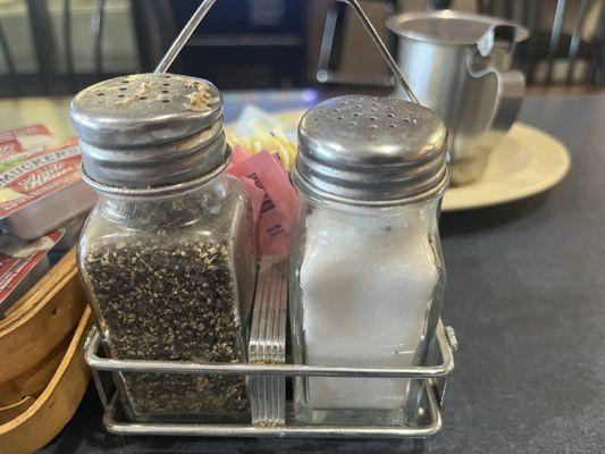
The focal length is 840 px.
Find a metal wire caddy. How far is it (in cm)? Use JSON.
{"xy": [292, 426], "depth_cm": 27.7}
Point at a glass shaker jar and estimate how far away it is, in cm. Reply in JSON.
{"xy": [166, 241], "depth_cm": 25.7}
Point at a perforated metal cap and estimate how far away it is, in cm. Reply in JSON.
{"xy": [150, 129], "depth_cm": 24.1}
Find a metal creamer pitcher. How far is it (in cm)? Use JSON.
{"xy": [462, 78], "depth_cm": 39.6}
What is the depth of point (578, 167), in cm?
46.2
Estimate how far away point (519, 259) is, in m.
0.372
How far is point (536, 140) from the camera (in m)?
0.465
